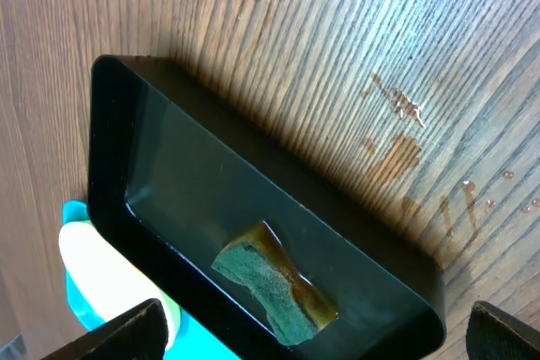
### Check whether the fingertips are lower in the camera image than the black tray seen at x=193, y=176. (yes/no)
Yes.

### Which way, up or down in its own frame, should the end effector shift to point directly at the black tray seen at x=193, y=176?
You'd move down.

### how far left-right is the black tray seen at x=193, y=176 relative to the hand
Should be 97 mm to the left.

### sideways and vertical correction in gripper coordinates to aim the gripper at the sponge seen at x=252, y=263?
Move 47 mm to the left and 82 mm down.

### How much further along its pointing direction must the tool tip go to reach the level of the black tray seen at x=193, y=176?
That'd be 182 mm.

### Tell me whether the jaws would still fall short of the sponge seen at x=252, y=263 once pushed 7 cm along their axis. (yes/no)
yes

